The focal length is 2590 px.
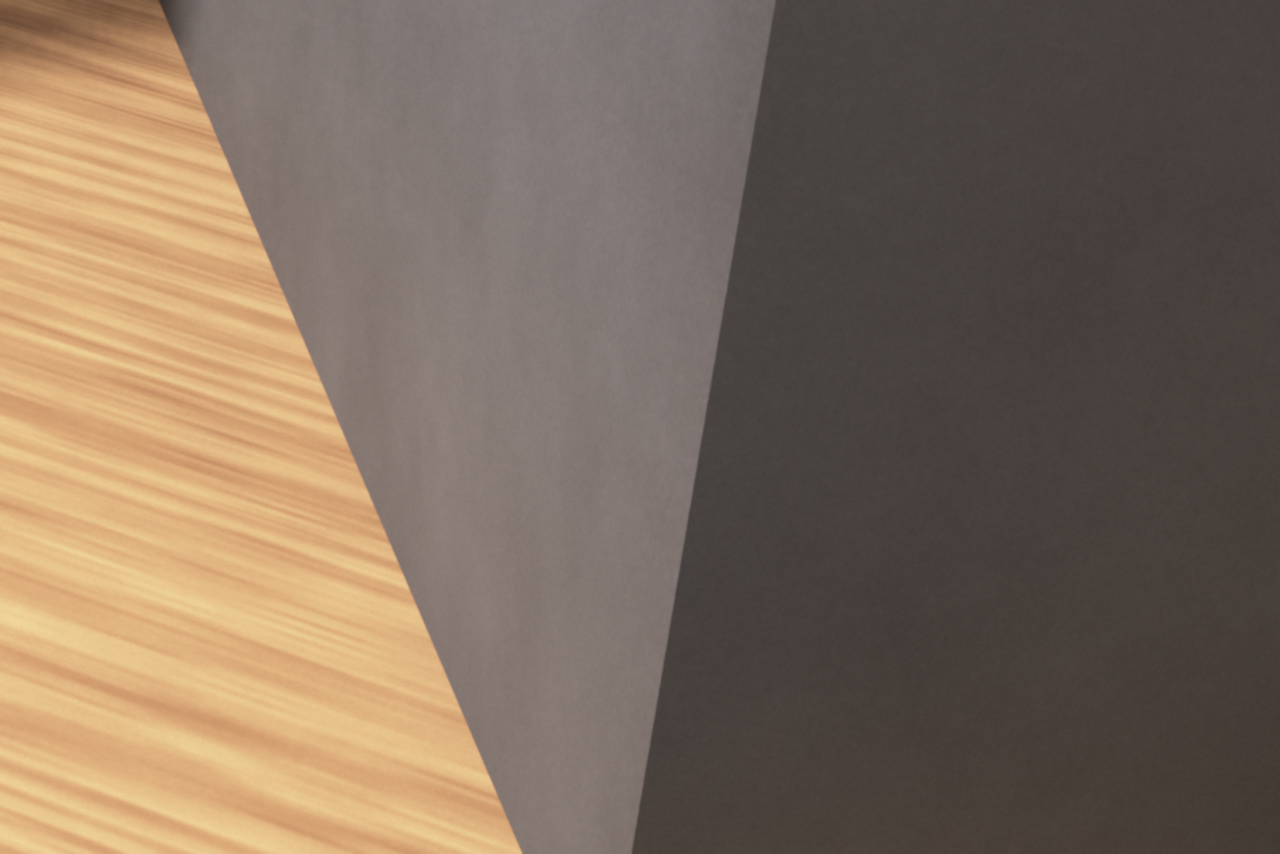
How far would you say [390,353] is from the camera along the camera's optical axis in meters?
0.426

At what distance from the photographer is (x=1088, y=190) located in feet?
0.951

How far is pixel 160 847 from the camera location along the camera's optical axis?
0.353 metres

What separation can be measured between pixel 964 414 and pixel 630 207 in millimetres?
47

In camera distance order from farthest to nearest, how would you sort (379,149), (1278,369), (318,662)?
(379,149) → (318,662) → (1278,369)

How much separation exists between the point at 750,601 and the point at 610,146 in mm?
59

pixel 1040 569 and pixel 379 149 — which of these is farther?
pixel 379 149

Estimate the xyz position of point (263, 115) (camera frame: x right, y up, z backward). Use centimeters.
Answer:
(-7.6, 6.2, -51.9)

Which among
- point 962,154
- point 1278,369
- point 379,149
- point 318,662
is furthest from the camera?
point 379,149

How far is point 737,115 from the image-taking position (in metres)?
0.277

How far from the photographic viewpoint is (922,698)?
0.320 m

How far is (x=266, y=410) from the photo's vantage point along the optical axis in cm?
46.4

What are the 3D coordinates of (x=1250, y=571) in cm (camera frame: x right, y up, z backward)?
(7.7, -1.8, -32.7)

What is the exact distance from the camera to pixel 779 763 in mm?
318

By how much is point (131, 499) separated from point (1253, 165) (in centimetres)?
21.0

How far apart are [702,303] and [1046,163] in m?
0.041

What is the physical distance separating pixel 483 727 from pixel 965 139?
137 mm

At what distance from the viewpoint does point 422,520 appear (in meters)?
0.410

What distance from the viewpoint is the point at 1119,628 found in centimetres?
32.4

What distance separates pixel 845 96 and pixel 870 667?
76 millimetres

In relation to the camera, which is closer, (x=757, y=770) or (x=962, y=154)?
(x=962, y=154)

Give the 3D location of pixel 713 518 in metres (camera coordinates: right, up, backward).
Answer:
(0.008, -0.010, -0.296)
